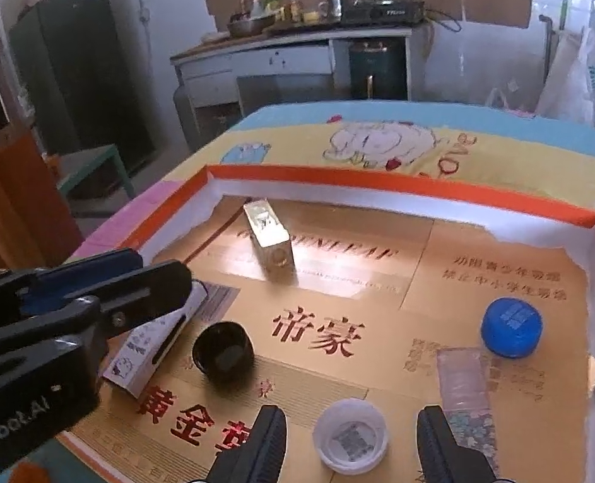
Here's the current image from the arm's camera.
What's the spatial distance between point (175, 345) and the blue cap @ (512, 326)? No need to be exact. 7 inches
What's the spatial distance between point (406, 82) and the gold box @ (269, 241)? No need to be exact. 62 inches
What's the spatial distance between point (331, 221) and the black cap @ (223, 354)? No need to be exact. 5 inches
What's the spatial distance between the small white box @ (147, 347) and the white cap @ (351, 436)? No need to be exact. 5 inches
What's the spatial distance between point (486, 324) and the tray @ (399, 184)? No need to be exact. 5 inches
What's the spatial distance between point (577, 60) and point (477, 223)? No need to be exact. 47 inches
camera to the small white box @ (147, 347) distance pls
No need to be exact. 8 inches
